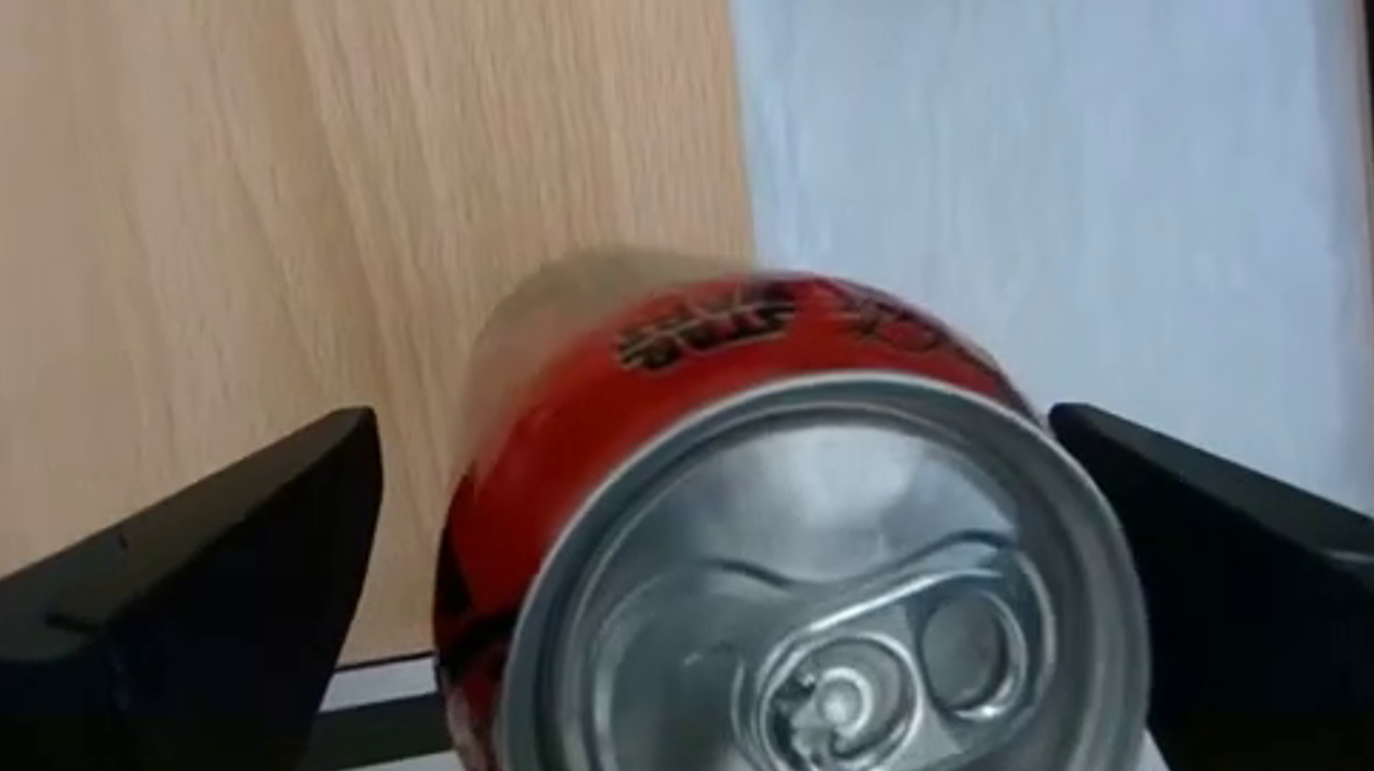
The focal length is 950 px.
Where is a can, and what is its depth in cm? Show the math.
Location: (818, 583)
Opposite edges: (441, 536), (1121, 536)
Span in pixels = 1121 − 441 = 680 px
True span ≈ 5.9 cm
Distance from the camera = focal length × true span ÷ span in pixels = 950 × 5.9 ÷ 680 = 8.2 cm
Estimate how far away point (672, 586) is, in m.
0.073
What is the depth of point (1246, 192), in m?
0.378
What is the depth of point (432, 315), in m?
0.195
